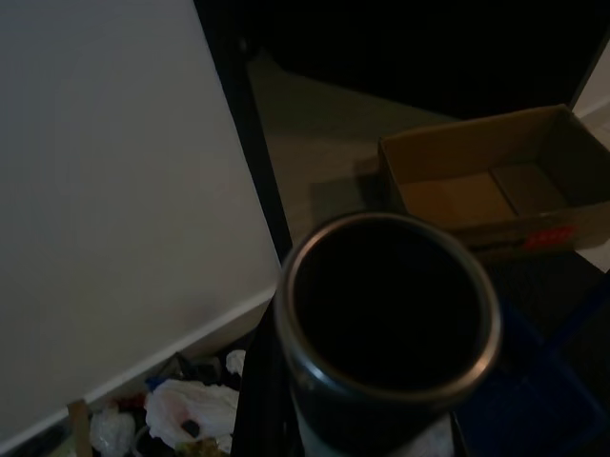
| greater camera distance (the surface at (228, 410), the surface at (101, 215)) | the surface at (228, 410) |
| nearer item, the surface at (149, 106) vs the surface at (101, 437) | the surface at (149, 106) |
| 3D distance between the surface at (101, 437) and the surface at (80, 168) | 16.8 inches |
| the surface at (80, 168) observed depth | 14.2 inches |
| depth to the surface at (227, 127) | 16.4 inches |
